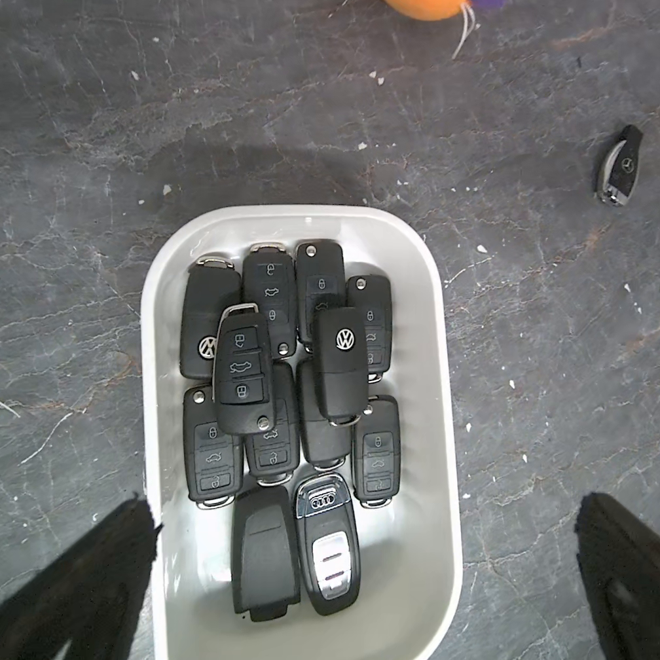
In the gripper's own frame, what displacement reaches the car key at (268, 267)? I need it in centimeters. left 6.1, then down 3.1, then forward 18.9
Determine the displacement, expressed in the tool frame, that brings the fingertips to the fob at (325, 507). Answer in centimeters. left 2.6, then down 16.1, then forward 12.7
